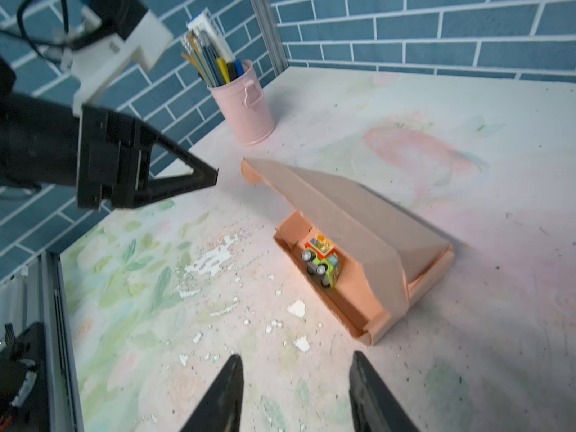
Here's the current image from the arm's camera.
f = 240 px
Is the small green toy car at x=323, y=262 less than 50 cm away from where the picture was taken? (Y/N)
Y
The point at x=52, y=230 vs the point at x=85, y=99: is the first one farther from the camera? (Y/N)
Y
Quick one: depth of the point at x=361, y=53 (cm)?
55.4
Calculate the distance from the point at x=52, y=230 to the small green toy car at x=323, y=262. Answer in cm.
62.5
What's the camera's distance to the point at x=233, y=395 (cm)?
7.6
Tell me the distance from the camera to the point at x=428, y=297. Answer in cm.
23.3
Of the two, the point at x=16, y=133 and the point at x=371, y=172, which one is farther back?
point at x=371, y=172
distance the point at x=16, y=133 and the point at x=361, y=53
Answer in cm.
59.4
